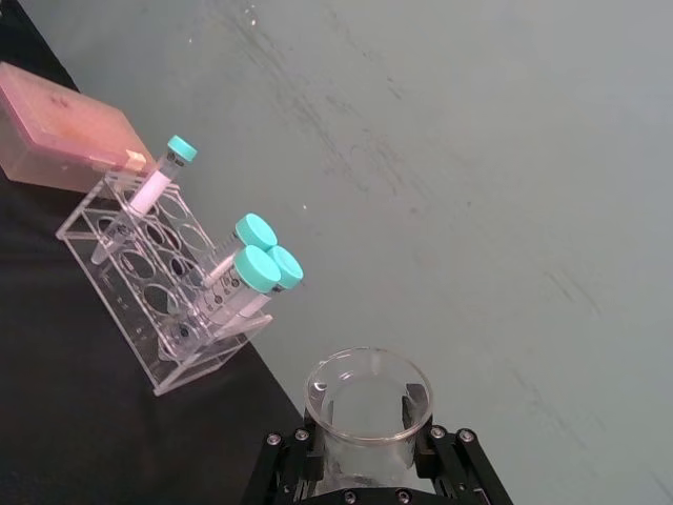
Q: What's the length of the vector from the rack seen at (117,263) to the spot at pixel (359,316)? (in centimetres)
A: ~43.8 centimeters
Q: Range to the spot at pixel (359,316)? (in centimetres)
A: ~69.4 centimeters
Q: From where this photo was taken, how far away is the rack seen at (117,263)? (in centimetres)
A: ~32.3 centimeters
